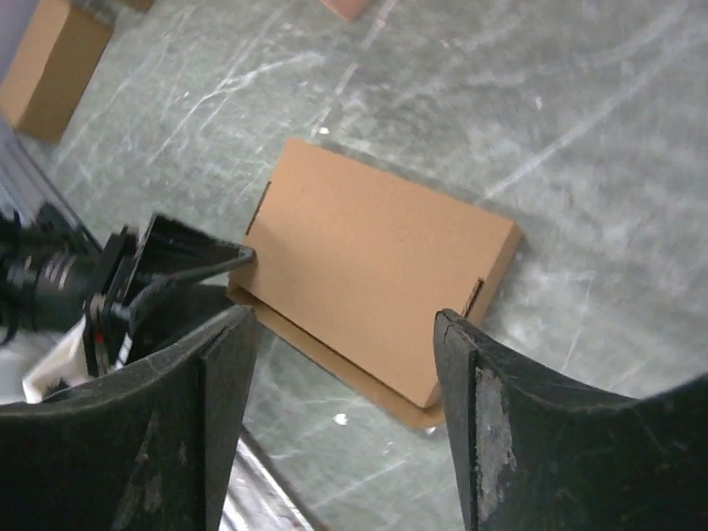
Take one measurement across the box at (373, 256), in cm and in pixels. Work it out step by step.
Actual size ≈ 14.7 cm
Edge pixels: (325, 367), (406, 182)
Size in pixels = √((406 - 325)² + (367 - 182)²) = 202 px
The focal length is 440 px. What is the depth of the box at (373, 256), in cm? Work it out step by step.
Distance from the camera = focal length × actual size / size in pixels = 440 × 14.7 / 202 = 32.0 cm
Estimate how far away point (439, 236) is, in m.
0.287
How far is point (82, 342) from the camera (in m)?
0.263
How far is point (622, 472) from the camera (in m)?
0.048
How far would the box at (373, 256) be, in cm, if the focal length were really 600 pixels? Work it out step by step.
Distance from the camera = focal length × actual size / size in pixels = 600 × 14.7 / 202 = 43.7 cm
